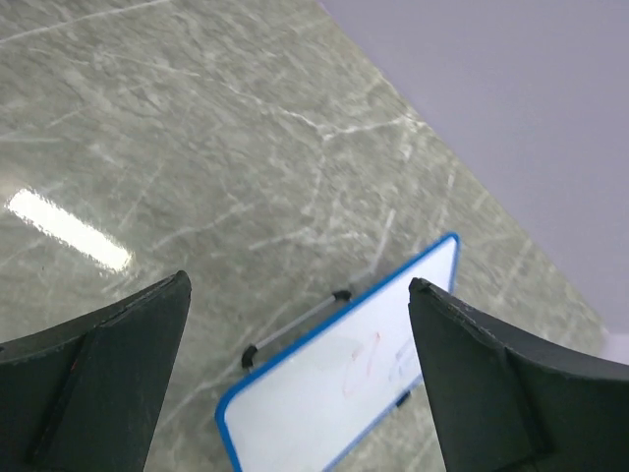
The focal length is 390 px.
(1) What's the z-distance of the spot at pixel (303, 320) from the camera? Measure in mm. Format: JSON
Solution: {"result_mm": 452}
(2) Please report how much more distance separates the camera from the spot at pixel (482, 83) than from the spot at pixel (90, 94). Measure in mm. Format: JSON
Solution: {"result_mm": 154}
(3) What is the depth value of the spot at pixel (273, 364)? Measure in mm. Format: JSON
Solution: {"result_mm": 282}
